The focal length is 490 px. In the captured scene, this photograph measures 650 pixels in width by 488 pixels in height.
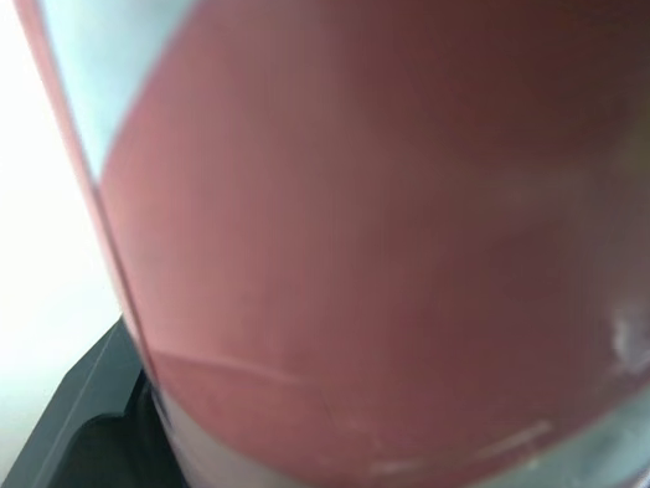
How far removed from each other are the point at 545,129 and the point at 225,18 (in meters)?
0.033

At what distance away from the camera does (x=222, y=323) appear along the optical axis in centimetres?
5.3

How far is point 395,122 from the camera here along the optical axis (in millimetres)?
45

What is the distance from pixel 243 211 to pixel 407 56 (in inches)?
0.85

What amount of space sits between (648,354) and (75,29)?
93 millimetres

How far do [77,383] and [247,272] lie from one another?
2.8 centimetres

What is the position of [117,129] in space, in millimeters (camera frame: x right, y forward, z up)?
(-28, 65, 15)

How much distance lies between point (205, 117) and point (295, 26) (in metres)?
0.013

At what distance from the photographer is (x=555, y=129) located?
0.048 metres

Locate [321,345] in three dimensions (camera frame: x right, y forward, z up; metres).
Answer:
(0.000, 0.049, -0.010)

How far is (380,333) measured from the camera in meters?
0.049

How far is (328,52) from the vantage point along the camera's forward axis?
44mm

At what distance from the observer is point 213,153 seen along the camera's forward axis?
0.050 metres

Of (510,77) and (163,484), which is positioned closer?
(510,77)

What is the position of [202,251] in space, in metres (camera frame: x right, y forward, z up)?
(-0.013, 0.053, -0.001)

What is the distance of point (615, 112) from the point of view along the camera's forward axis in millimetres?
50

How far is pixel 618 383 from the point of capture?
60 mm

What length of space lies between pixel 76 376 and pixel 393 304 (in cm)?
4.2

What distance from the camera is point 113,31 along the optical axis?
60mm
